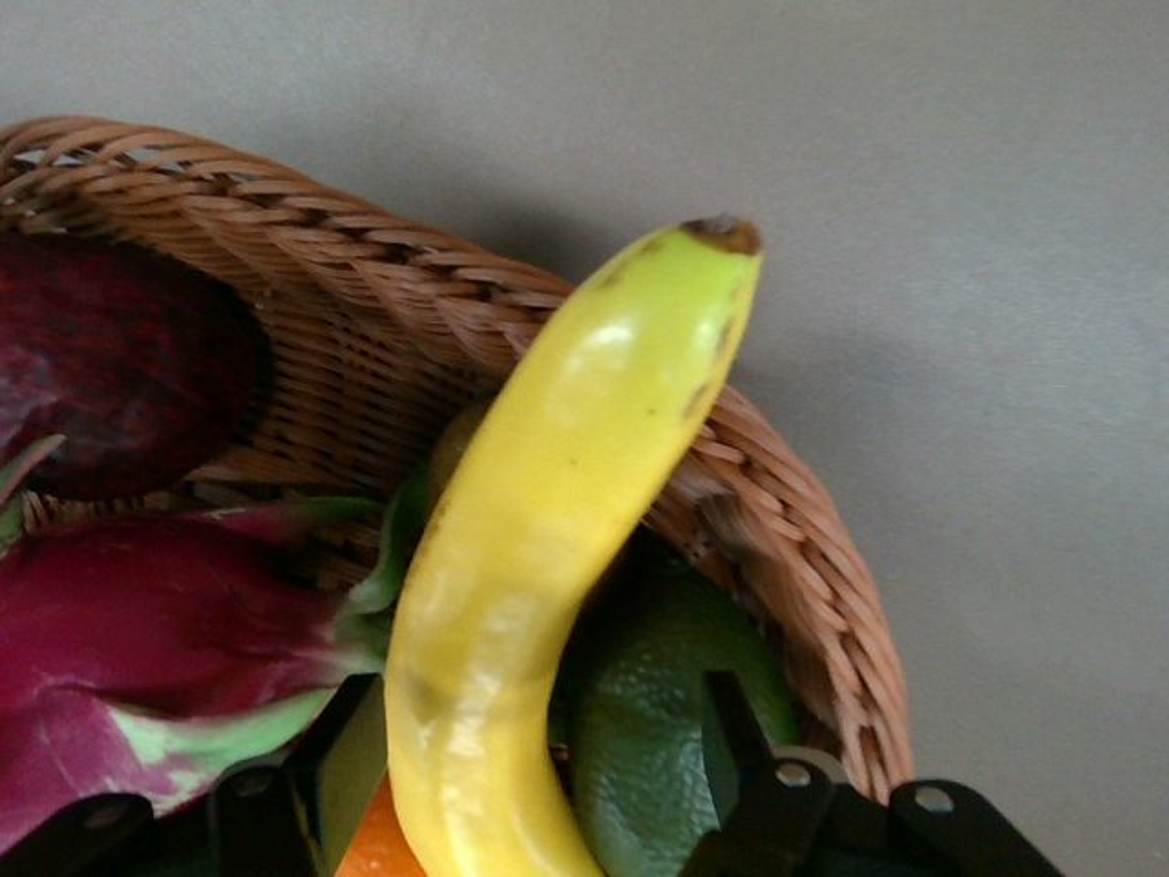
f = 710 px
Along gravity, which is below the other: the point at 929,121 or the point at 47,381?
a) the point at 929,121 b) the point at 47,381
a
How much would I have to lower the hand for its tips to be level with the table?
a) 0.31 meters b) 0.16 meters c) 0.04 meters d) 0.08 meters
d
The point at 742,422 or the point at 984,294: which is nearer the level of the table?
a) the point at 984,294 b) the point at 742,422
a
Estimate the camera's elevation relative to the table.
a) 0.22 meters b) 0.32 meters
a
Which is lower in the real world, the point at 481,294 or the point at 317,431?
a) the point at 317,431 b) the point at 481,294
a
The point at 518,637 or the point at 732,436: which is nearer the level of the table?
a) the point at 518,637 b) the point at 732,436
b
